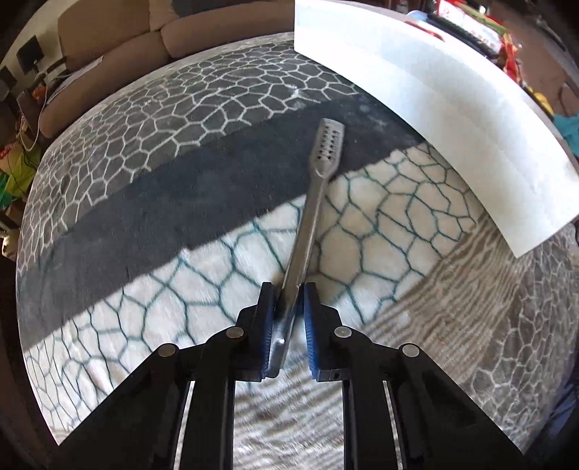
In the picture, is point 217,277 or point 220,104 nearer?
point 217,277

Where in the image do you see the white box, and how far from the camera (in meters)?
[434,109], 0.142 meters

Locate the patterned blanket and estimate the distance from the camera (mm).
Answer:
(145, 181), 160 mm

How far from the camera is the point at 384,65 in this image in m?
0.159

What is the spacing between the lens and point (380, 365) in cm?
6.6

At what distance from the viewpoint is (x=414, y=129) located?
7.51 inches

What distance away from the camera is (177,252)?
0.439 feet

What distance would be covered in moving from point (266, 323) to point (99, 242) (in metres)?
0.157

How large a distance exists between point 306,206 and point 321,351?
0.093 meters

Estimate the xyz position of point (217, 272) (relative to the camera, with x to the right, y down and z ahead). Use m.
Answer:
(-0.043, 0.024, 0.129)

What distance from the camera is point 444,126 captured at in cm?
14.3

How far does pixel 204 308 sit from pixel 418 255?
0.142 metres

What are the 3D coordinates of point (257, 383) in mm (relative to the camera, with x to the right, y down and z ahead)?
(-17, 83, 101)

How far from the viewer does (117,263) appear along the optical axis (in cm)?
12.9

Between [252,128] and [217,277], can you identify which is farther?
[252,128]

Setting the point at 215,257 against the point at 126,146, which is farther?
the point at 126,146

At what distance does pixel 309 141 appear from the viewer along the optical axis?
6.91 inches

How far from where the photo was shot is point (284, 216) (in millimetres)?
145

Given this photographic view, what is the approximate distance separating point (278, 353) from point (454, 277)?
0.130 meters
